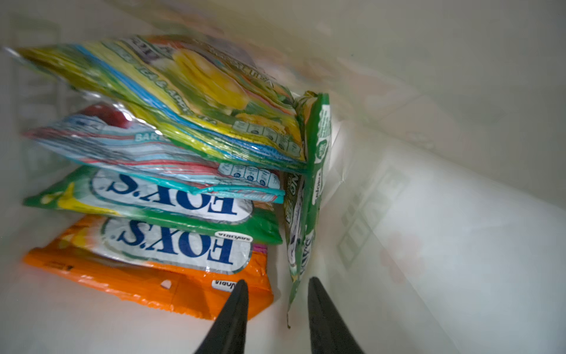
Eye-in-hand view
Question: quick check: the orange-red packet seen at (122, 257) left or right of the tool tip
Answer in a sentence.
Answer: To grasp the orange-red packet seen at (122, 257), the jaws have to slide left.

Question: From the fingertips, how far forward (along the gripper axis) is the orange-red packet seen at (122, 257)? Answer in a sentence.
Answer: The approach depth from the fingertips to the orange-red packet seen at (122, 257) is about 2.4 centimeters.

